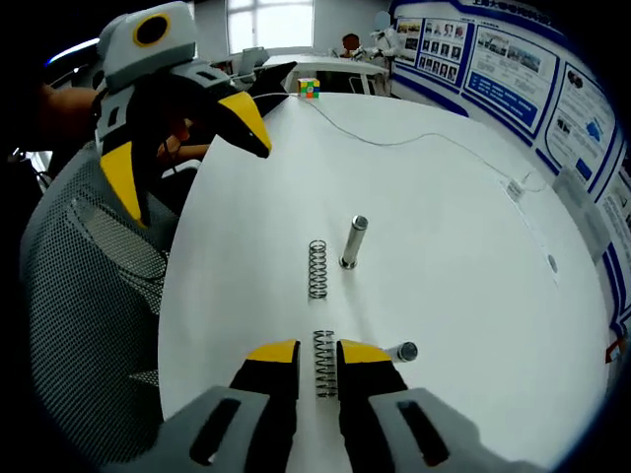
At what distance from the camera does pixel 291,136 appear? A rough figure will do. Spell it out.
Thirty-three centimetres.

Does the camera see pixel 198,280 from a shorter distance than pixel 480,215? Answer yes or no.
Yes.

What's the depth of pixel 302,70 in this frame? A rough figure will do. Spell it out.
One hundred thirty-nine centimetres.

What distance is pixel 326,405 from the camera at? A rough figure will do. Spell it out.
Twelve centimetres.

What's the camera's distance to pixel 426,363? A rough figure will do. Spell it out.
Fourteen centimetres.

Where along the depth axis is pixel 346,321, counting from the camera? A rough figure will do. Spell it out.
Sixteen centimetres.

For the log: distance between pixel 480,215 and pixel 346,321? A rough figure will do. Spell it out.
Twenty-six centimetres.

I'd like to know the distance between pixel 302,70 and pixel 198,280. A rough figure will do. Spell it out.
Two hundred one centimetres.

